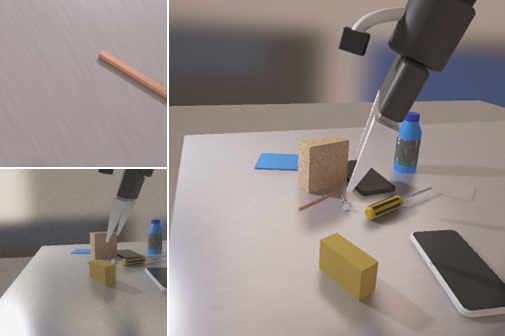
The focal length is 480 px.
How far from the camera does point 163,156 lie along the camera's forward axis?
0.23m

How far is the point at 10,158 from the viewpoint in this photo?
22.6 cm

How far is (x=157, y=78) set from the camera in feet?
0.79

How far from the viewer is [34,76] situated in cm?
23.6

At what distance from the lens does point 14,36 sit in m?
0.24

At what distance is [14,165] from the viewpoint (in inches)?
8.89

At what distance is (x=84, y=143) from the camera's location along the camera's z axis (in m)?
0.23

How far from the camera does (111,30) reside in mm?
245

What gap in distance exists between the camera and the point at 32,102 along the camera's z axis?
233 millimetres
